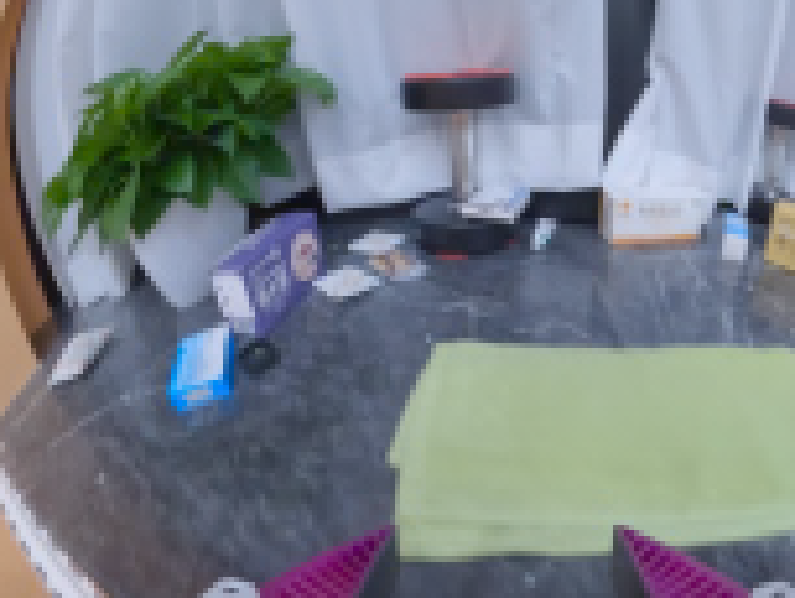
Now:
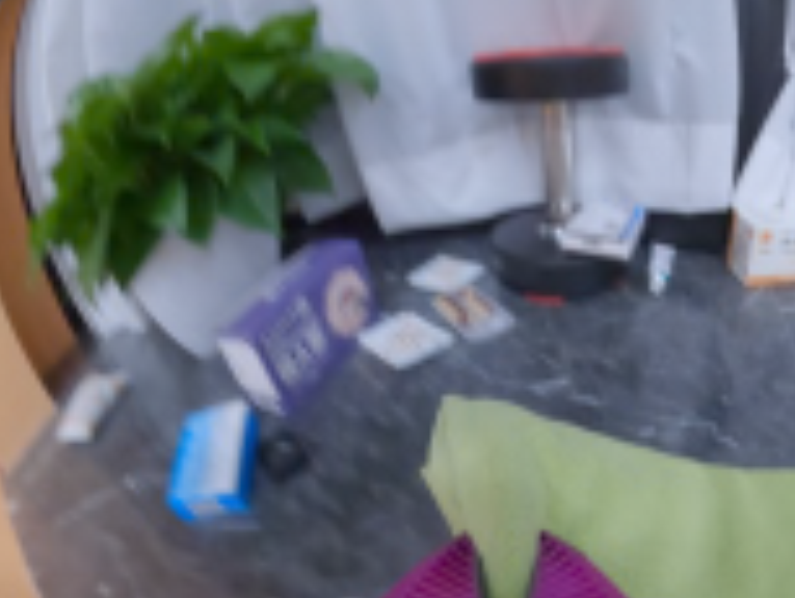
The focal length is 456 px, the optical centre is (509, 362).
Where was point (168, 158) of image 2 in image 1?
[182, 140]
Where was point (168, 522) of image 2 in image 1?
[162, 416]
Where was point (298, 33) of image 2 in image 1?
[276, 53]
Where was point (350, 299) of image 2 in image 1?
[307, 253]
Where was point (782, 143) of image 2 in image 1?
[642, 134]
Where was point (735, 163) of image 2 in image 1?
[602, 152]
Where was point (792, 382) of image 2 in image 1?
[638, 301]
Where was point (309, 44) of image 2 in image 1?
[283, 61]
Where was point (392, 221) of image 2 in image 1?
[335, 203]
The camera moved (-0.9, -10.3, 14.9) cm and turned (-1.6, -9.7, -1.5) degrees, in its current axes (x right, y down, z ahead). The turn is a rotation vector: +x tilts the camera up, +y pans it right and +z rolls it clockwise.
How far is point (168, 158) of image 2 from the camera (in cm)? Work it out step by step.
Same point in image 1: (182, 140)
Lens distortion: too large to triangulate
Depth by eye ≈ 28.9 cm
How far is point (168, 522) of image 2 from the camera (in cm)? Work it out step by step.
Same point in image 1: (162, 416)
Lens distortion: too large to triangulate
Depth by eye ≈ 29.5 cm
